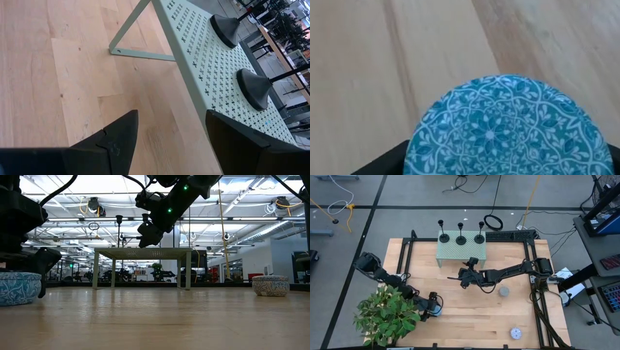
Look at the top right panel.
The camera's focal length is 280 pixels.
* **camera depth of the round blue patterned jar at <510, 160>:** 7.8 cm
